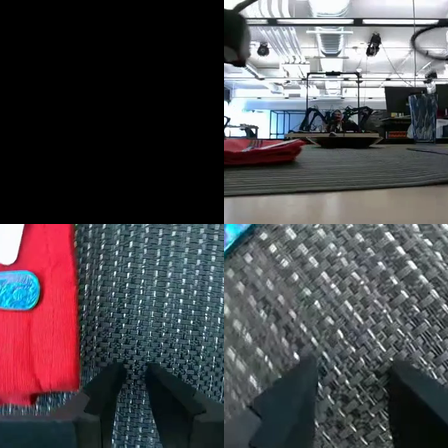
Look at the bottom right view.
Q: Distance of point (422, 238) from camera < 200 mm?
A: yes
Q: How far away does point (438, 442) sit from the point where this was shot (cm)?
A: Estimated at 7.1 cm.
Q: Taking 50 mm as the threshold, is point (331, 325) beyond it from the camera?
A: yes
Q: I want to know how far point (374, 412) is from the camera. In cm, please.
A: I'd say 11.4 cm.
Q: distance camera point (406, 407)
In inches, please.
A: Estimated at 3.5 in.
